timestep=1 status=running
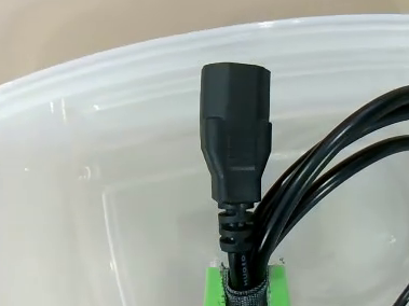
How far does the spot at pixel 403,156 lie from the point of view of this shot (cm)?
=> Depth: 22cm.
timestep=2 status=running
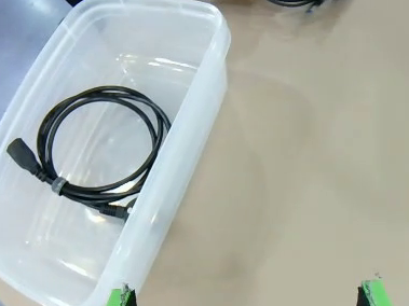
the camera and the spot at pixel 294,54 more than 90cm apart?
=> no
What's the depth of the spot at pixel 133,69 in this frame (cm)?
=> 51cm or so.
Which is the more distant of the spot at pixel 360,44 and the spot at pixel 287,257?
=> I think the spot at pixel 360,44.
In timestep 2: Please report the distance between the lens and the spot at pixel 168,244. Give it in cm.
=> I'd say 42cm.
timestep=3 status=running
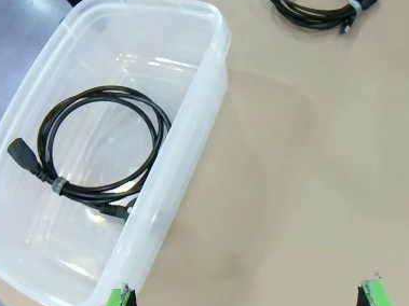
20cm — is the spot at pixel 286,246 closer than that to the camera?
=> no
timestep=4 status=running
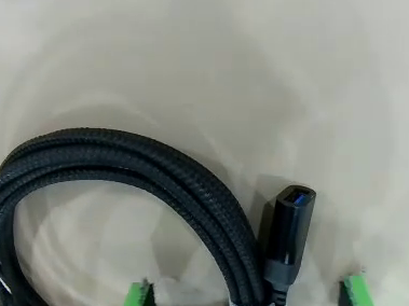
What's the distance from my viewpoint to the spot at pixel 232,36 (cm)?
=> Roughly 11cm from the viewpoint.
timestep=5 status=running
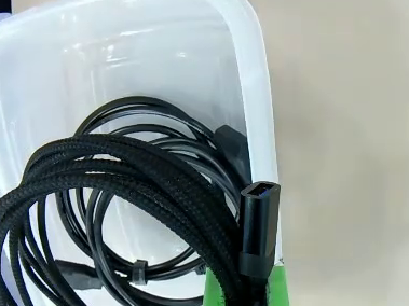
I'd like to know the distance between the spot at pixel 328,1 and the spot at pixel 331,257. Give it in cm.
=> Roughly 21cm.
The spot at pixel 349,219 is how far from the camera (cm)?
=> The camera is 31cm from the spot at pixel 349,219.
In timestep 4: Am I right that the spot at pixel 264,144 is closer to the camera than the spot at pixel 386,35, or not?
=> no
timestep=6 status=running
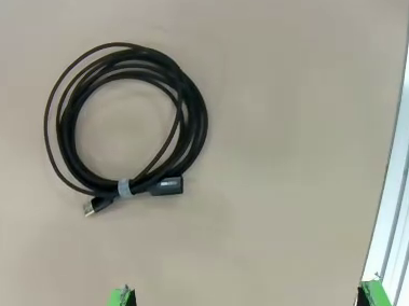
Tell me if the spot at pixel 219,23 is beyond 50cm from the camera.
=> no
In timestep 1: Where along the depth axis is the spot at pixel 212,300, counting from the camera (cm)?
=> Close to 12cm.
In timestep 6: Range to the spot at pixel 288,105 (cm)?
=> Depth: 38cm.
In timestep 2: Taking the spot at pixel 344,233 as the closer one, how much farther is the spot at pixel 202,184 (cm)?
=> It's 6cm deeper.
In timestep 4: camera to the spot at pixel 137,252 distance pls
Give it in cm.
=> 15cm or so.
